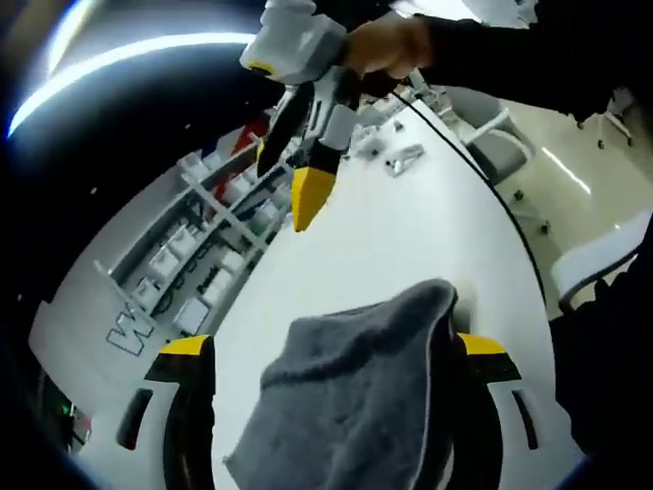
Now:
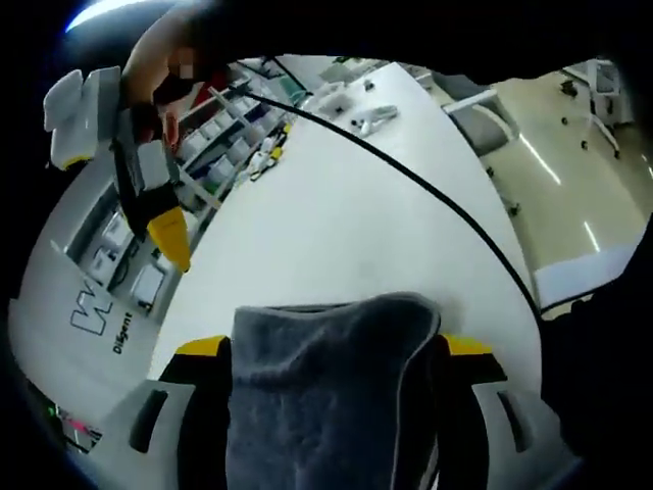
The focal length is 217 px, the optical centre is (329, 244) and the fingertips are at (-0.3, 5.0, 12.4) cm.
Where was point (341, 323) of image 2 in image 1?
[383, 313]
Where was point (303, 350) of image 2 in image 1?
[353, 339]
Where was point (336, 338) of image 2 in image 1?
[379, 325]
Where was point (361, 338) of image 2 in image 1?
[399, 321]
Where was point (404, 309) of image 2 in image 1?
[433, 292]
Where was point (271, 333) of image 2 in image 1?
[326, 333]
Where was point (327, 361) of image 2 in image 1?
[372, 345]
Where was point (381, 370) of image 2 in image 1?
[416, 345]
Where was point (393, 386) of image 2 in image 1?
[426, 357]
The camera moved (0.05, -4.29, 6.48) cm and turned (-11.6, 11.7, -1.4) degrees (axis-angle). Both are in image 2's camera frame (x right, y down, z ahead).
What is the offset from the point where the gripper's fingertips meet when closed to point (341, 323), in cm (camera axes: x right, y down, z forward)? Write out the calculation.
Same point in image 1: (383, 313)
Lens distortion: small
With the camera's turn undone = (383, 313) rotated by (11.6, -11.7, 1.4) degrees = (335, 266)
Disparity in y = 266 − 323 = -57 px
Pixels from centre = 266 − 244 = 22 px
Depth = (focal length × move down − pixels from centre × move ahead) ÷ disparity = (217 × (-4.29) − 22 × 6.48) ÷ (-57) = (-930.93 − 142.56) ÷ (-57) = -1073.49 ÷ (-57) = 18.8 cm
Right of the camera ≈ 1.0 cm
Down from the camera ≈ 7.2 cm
From the fingertips = (right, down, depth) − fingertips = (1.0, 7.2, 18.8) − (-0.3, 5.0, 12.4) = (1.3, 2.2, 6.4) cm
Would closing now pinch that exact spot? no
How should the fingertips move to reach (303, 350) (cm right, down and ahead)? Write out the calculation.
Same point in image 1: (353, 339)
Lens distortion: small
With the camera's turn undone = (353, 339) rotated by (11.6, -11.7, 1.4) degrees = (307, 290)
Disparity in y = 290 − 350 = -60 px
Pixels from centre = 290 − 244 = 46 px
Depth = (focal length × move down − pixels from centre × move ahead) ÷ disparity = (217 × (-4.29) − 46 × 6.48) ÷ (-60) = (-930.93 − 298.08) ÷ (-60) = -1229.01 ÷ (-60) = 20.5 cm
Right of the camera ≈ -2.8 cm
Down from the camera ≈ 11.1 cm
From the fingertips = (right, down, depth) − fingertips = (-2.8, 11.1, 20.5) − (-0.3, 5.0, 12.4) = (-2.5, 6.1, 8.1) cm
Would closing now pinch that exact spot? no
